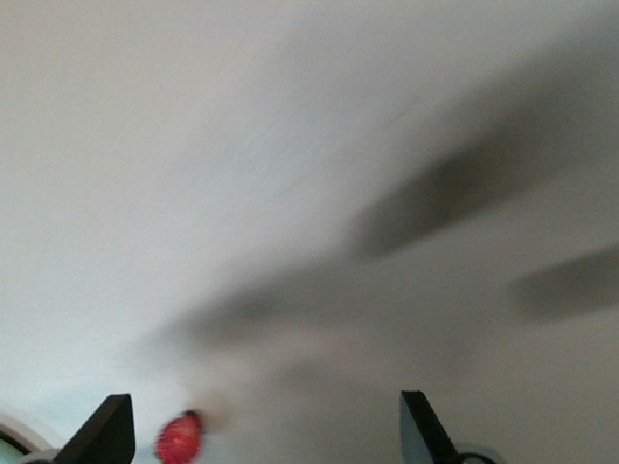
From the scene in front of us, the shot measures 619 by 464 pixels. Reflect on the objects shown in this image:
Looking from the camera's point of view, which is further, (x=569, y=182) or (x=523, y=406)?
(x=523, y=406)

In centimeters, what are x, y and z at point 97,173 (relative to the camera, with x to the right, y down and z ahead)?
(-11.3, -3.1, 23.8)

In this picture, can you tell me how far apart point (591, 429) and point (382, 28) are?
172 mm

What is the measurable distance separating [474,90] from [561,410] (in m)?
0.13

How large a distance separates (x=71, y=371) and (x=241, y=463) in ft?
0.54

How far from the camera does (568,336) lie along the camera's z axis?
167 mm

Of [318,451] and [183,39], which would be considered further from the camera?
[318,451]

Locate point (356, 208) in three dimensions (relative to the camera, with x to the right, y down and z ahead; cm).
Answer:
(1.9, -0.9, 18.1)

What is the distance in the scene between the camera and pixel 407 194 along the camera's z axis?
0.553ft

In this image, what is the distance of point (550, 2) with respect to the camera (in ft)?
0.41

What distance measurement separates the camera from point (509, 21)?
0.428ft

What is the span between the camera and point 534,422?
0.19 m

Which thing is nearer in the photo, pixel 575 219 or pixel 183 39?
pixel 575 219

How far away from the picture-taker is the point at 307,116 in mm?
171

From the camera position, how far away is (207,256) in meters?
0.23

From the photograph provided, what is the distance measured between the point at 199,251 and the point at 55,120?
0.10 meters

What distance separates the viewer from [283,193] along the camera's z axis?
192 mm

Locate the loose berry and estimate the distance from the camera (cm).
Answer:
(179,441), 30.4 cm
